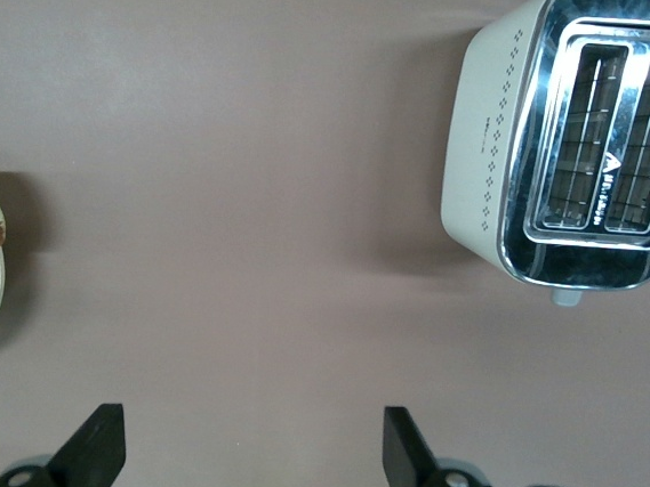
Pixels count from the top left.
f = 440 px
how much do we shift the wrist sideways to center the fingers on the toaster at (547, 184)
a) right by 221 mm
b) left by 221 mm
a
How far ahead of the fingertips, along the approach axis, is the toaster?
a) 655 mm
b) 360 mm
c) 198 mm
c
Based on the hand-eye camera, up or down to aim at the toaster?
a) up
b) down
a
